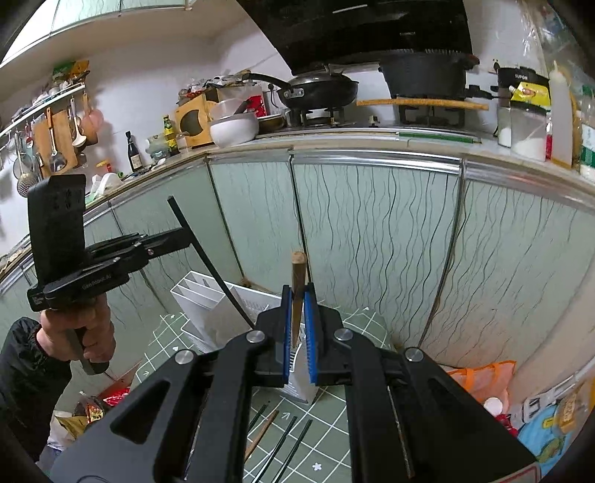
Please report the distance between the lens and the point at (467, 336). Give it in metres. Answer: ~0.485 m
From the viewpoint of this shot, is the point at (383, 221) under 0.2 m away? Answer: nope
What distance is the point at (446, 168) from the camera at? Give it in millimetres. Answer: ~375 mm
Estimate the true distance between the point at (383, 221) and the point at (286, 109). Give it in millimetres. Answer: ~772 mm
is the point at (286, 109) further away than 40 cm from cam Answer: yep
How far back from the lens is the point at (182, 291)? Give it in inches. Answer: ~13.1 in
